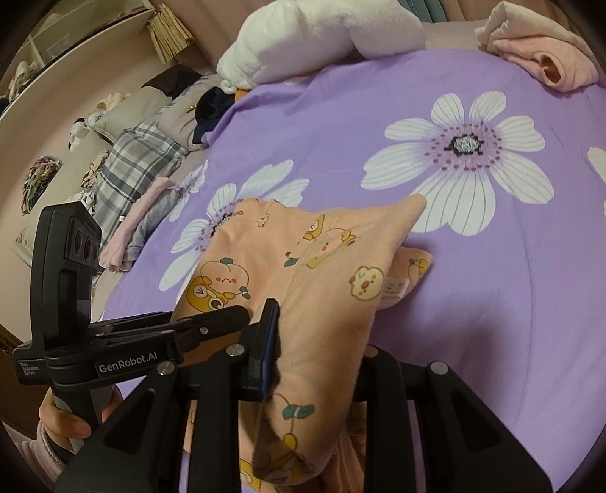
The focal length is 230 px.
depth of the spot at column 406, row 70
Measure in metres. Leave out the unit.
0.281

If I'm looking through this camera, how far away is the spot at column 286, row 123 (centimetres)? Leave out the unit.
41.7

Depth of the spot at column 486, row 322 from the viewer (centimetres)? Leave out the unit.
11.1

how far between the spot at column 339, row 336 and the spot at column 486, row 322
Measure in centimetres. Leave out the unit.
11.2

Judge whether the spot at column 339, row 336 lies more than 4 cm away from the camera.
Yes

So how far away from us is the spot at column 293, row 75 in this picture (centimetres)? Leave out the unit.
39.6

